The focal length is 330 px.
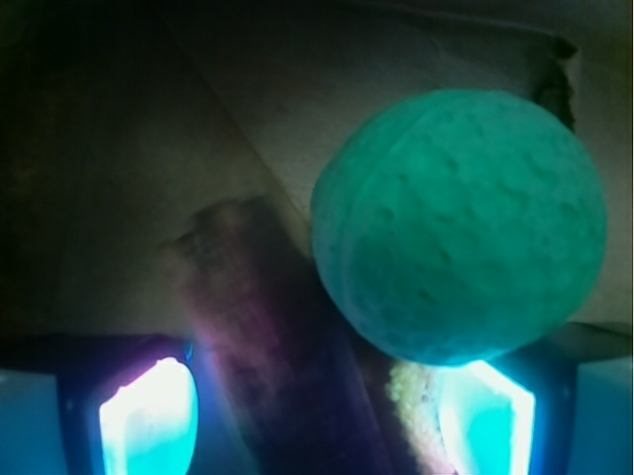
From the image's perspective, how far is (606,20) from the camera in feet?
0.191

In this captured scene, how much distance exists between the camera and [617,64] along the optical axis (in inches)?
2.31

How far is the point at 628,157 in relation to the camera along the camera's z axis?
0.195 ft

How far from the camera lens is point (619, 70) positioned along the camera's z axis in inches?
2.31

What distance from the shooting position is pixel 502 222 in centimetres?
4.3
